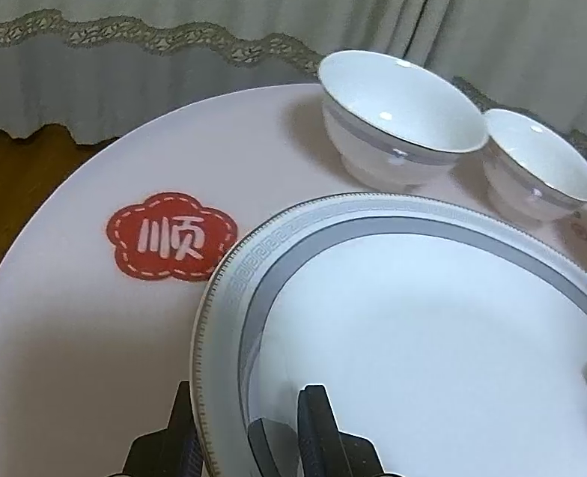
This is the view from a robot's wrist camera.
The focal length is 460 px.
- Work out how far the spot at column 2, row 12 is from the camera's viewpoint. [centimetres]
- Around 99.3 cm
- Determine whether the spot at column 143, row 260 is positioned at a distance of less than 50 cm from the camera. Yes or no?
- Yes
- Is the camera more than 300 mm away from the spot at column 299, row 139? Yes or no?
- Yes
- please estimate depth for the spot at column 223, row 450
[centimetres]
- Around 10.3 cm
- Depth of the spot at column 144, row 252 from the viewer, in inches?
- Around 10.6 in
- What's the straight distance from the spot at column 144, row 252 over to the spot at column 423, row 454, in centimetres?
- Around 19.5 cm
